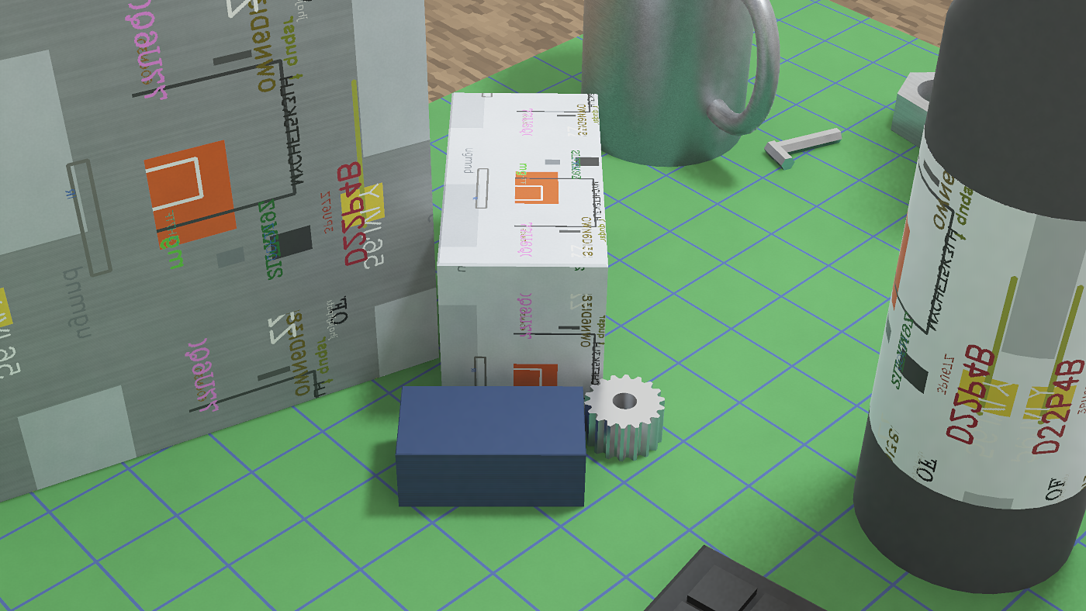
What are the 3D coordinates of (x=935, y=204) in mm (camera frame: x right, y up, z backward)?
(113, 29, -432)

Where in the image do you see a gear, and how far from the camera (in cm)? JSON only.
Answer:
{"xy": [624, 417], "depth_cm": 53.9}

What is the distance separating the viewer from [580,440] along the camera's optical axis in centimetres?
51.6

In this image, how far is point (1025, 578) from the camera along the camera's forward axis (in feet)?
1.63

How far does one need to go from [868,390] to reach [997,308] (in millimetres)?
151

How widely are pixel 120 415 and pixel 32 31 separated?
151 mm

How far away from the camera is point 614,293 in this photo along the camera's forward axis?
622mm

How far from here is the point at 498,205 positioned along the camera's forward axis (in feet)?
1.82

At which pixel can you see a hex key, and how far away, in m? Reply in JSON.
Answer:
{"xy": [800, 145], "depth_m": 0.705}

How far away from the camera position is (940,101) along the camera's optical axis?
421 mm

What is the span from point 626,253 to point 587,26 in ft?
0.37

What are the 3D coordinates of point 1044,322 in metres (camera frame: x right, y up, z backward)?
(0.142, -0.005, -0.427)

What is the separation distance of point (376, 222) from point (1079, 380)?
241 millimetres

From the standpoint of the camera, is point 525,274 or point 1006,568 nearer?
point 1006,568

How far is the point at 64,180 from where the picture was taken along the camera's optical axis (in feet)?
1.53

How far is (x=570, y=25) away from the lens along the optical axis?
245.3 centimetres

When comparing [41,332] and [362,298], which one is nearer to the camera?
[41,332]

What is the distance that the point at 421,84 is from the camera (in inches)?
20.13
